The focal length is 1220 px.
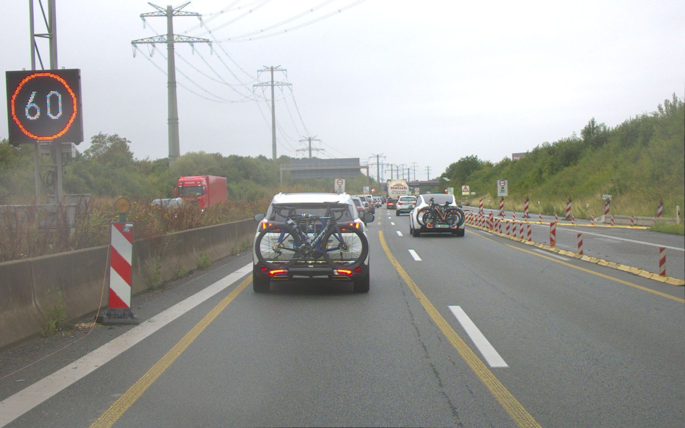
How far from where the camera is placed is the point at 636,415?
858cm

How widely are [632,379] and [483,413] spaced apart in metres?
2.13

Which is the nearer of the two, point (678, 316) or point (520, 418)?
point (520, 418)

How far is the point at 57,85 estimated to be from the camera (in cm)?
1849

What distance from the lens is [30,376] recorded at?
10.3m

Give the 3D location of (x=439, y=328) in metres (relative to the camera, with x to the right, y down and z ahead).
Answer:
(1.15, 1.36, 14.08)

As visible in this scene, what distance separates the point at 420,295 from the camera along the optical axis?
18.7m

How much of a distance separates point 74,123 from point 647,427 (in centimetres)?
1246

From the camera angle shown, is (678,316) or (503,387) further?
(678,316)

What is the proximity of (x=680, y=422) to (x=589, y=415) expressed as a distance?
0.63m

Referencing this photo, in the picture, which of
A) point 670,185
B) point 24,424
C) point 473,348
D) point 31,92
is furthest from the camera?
point 670,185

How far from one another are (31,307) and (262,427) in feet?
17.4

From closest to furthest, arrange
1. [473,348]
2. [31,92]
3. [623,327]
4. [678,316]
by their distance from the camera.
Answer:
[473,348]
[623,327]
[678,316]
[31,92]

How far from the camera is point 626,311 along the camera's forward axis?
636 inches

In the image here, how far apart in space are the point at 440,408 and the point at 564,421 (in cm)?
93

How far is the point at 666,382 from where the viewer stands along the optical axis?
10.1 m

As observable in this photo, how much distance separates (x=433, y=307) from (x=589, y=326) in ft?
9.69

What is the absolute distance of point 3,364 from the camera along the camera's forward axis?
1087cm

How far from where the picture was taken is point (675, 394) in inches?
372

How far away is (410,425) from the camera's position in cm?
819

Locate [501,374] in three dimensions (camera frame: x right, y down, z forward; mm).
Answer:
(1391, 1417, 10559)

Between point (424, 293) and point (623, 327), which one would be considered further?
point (424, 293)

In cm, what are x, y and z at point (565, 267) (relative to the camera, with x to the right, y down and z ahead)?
(478, 122, 2594)
